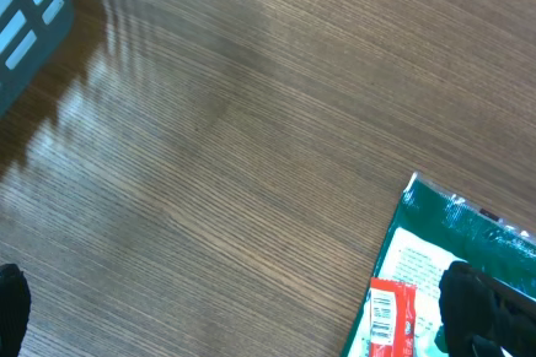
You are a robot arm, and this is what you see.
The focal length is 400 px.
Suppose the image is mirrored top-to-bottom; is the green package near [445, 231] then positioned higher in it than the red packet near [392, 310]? No
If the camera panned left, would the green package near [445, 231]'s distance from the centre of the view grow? Yes
